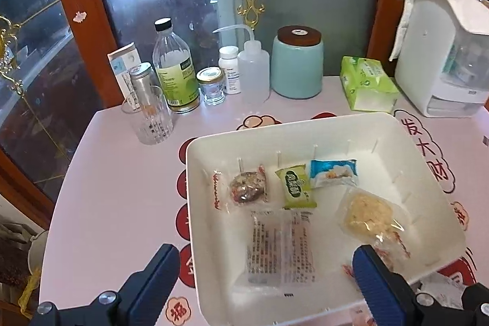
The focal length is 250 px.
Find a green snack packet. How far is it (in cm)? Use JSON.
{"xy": [295, 180], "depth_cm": 36.2}
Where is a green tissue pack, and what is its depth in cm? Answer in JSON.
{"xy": [368, 88], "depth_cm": 43.5}
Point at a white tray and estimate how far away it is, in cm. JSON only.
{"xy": [391, 168], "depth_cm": 37.3}
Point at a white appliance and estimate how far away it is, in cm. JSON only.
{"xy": [449, 68], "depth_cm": 37.9}
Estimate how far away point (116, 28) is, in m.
0.38
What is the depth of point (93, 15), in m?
0.33
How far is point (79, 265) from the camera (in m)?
0.30
